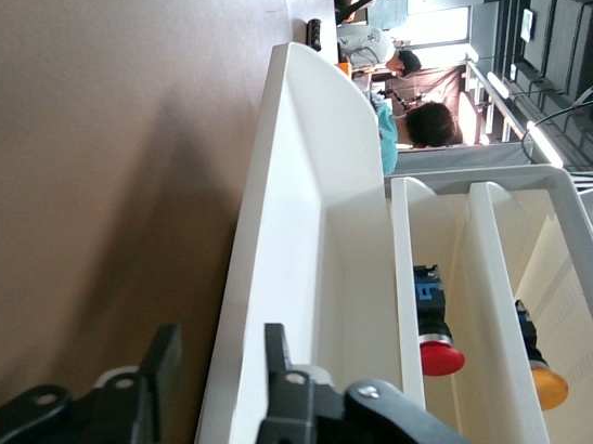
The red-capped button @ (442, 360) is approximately 30mm in width.
